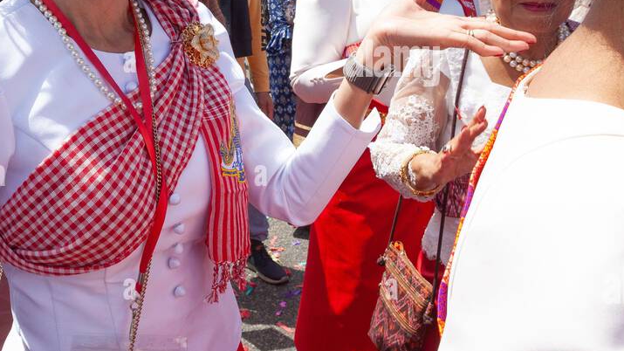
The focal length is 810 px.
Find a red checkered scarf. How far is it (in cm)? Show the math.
Pixel: (120, 176)
Edges: (18, 267), (229, 92)
Size in pixels = √((229 − 18)² + (267 − 92)²) = 274 px
Physical size ≈ 30.8 cm
Distance = focal length × physical size / size in pixels = 810 × 30.8 / 274 = 91.1 cm
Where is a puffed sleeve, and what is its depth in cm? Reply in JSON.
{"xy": [600, 320], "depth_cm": 52.3}
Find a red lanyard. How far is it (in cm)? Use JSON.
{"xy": [132, 112], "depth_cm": 95.0}
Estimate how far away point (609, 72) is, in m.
0.657
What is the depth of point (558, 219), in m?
0.563
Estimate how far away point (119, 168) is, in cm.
90.2
